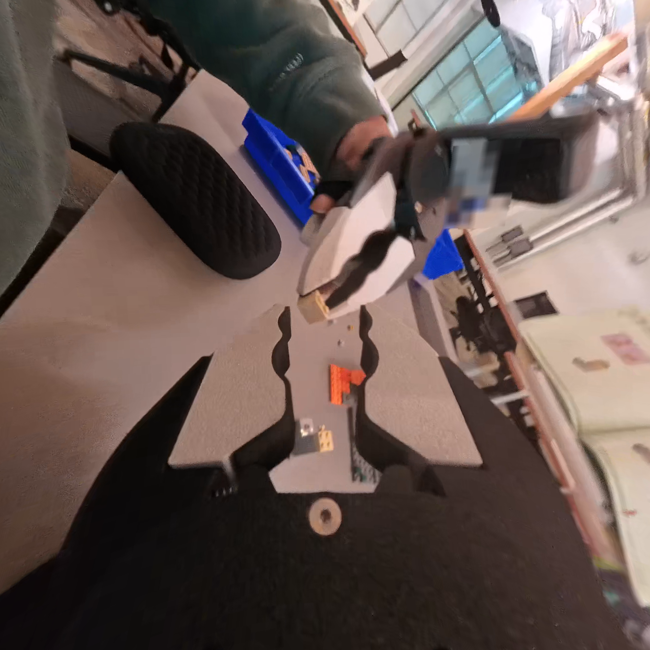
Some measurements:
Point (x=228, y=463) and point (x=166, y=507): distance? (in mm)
Roughly 13 millimeters.
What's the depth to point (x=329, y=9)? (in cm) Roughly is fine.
204 centimeters from the camera.
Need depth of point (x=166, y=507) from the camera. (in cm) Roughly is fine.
5 centimeters from the camera.
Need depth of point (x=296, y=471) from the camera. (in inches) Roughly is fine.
Estimated at 10 inches.
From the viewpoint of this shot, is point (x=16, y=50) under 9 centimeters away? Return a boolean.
False
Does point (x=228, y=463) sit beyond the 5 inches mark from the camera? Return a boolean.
False
